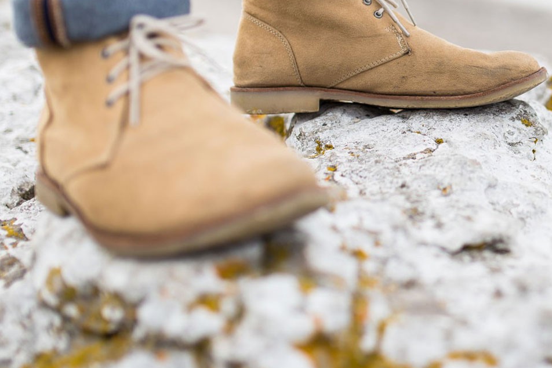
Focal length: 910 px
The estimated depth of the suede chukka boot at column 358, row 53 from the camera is 83.8 centimetres.
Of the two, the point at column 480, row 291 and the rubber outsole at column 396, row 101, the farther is the rubber outsole at column 396, row 101.
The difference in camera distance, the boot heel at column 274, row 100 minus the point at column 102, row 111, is 24.5 centimetres.
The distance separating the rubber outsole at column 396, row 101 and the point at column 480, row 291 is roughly 28.1 centimetres.
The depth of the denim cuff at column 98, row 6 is 61.5 centimetres.
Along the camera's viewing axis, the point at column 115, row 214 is 58.5 centimetres out.
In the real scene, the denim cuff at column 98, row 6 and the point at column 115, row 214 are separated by 14.0 centimetres, point to point.
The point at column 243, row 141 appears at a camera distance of 59.8 centimetres.
